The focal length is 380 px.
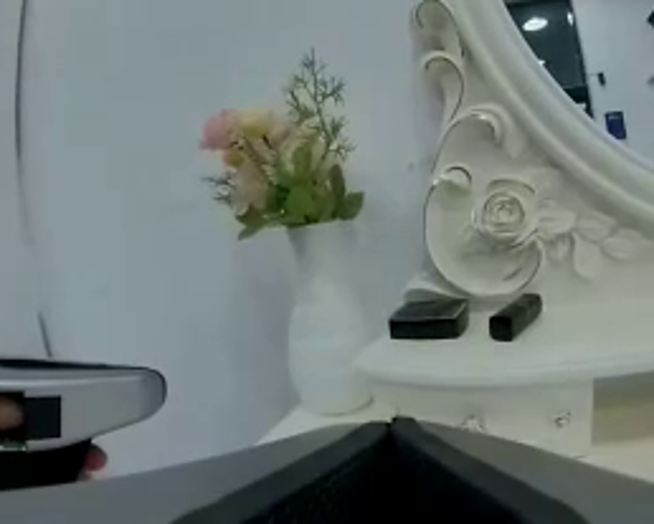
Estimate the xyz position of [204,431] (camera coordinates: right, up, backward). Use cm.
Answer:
(-22.7, -30.7, -67.3)

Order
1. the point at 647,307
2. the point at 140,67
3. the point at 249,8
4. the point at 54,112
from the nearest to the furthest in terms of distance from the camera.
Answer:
the point at 647,307 → the point at 249,8 → the point at 140,67 → the point at 54,112

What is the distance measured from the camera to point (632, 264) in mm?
283

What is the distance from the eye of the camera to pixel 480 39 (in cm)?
30.0

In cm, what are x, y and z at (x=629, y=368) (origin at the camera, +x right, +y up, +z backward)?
(19.0, -7.3, -19.6)

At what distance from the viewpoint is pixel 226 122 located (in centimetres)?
31.4

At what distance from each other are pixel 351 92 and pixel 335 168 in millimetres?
128

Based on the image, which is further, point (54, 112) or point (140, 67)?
point (54, 112)

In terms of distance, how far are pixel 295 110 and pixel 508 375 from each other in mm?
260

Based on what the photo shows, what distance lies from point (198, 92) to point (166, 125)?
0.086m

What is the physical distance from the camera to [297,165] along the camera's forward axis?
32.9 centimetres

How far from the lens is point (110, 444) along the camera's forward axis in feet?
2.901

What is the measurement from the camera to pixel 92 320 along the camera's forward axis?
0.794 metres

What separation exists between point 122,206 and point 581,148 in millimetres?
710

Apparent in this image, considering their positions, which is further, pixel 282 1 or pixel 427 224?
pixel 282 1

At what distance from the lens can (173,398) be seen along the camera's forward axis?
0.696m

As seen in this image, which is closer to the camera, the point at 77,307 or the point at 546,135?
the point at 546,135

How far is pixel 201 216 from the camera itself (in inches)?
22.58

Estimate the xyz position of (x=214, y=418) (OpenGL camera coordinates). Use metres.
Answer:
(-0.199, -0.272, -0.650)

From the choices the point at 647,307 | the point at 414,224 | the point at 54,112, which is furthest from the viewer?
the point at 54,112

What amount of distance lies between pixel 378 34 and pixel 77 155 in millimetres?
672

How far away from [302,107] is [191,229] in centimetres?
35.3

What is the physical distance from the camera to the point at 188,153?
0.566 meters
